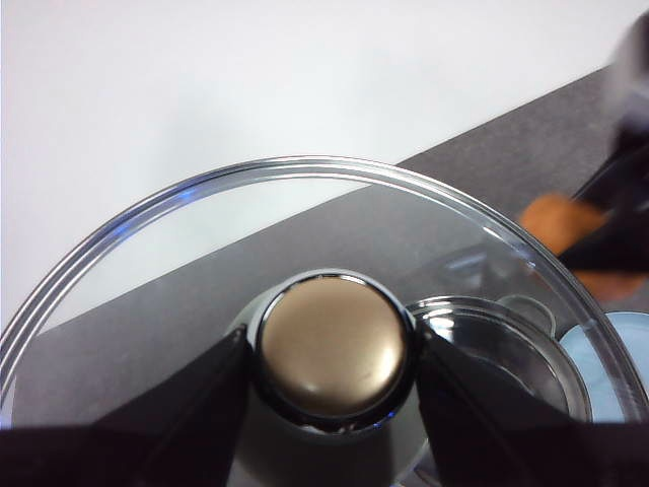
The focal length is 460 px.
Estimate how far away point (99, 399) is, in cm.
67.9
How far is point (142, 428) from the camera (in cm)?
7.8
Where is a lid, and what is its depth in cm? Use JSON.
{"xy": [154, 288], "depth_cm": 84.6}
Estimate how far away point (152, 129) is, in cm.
71.2
